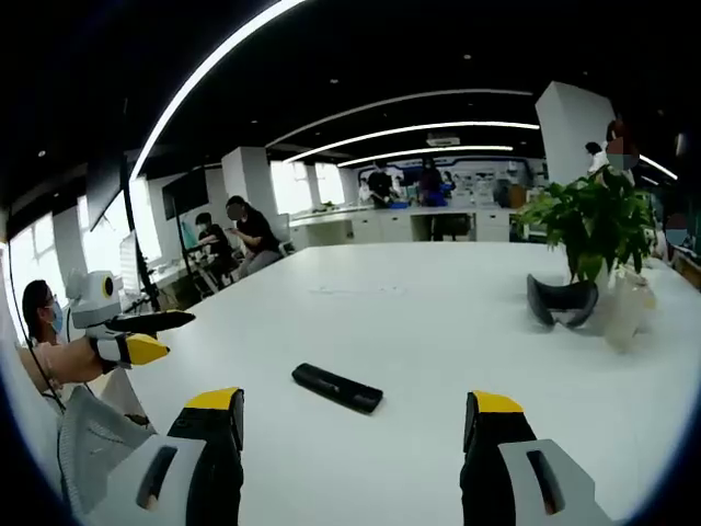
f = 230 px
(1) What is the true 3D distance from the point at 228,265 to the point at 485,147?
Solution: 18 ft
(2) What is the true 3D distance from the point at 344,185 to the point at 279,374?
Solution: 17 ft
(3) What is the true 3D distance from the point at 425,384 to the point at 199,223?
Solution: 10 ft
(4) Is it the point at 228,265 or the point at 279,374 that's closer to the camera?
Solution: the point at 279,374
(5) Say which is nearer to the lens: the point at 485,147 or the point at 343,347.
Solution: the point at 343,347
